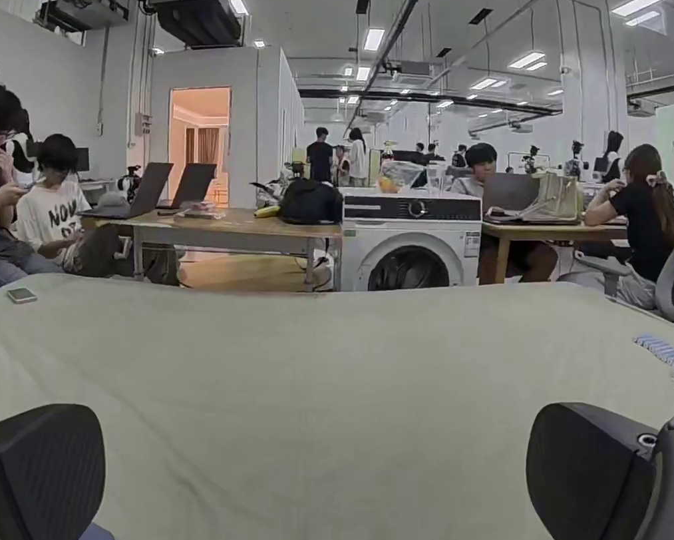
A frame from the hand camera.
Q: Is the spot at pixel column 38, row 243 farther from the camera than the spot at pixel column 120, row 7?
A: no
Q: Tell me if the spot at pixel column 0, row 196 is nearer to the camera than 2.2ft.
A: no
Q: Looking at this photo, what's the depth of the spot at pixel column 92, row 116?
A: approximately 16.1ft
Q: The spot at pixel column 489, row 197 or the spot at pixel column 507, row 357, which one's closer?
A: the spot at pixel column 507, row 357
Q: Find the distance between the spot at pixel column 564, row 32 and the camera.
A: approximately 17.0ft
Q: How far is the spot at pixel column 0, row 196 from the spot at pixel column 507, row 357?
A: approximately 5.8ft
